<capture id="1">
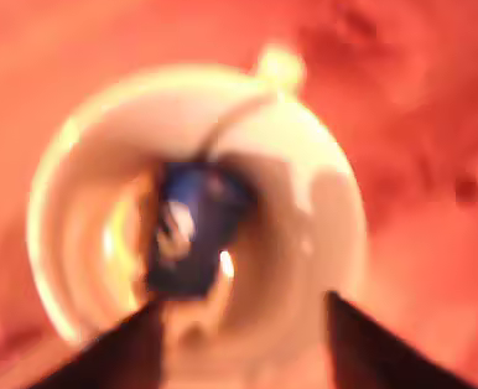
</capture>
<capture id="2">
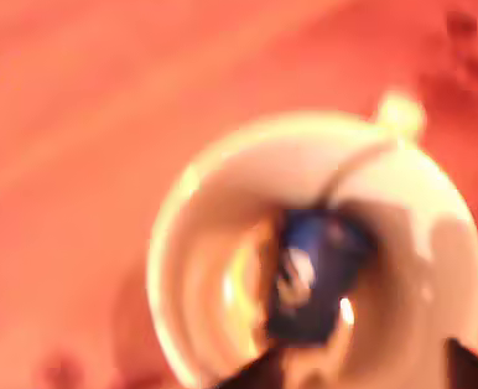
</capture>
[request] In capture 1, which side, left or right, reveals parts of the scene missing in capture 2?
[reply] right
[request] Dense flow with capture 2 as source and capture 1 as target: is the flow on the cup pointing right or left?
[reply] left
